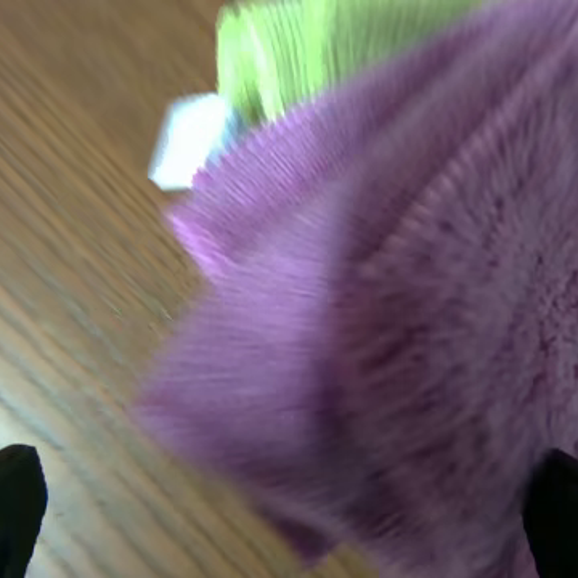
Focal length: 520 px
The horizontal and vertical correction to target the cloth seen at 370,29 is 2 centimetres right and 7 centimetres up.
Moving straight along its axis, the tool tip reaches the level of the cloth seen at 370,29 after 7 centimetres.
